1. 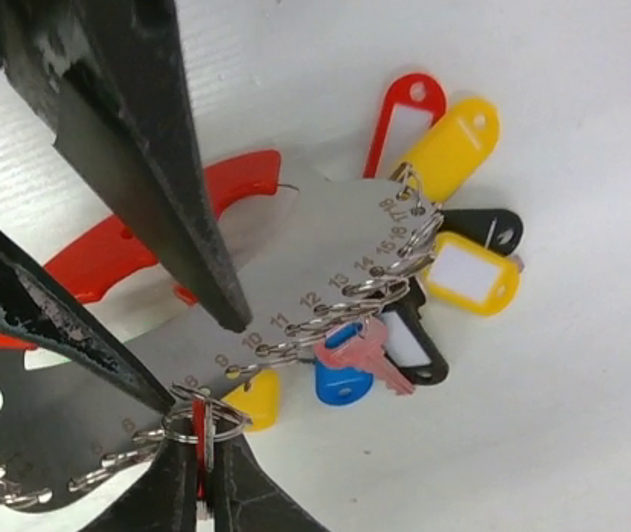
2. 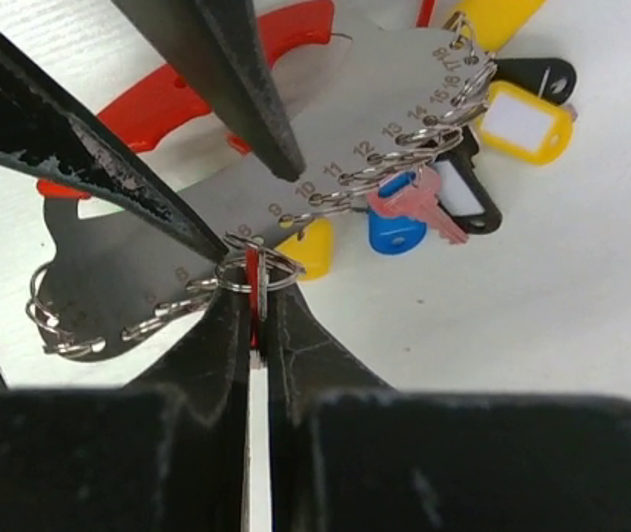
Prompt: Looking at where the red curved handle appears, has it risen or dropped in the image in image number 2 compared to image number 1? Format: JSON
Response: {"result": "risen"}

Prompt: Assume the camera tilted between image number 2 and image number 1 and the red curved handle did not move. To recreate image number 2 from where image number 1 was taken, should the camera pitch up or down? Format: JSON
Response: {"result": "down"}

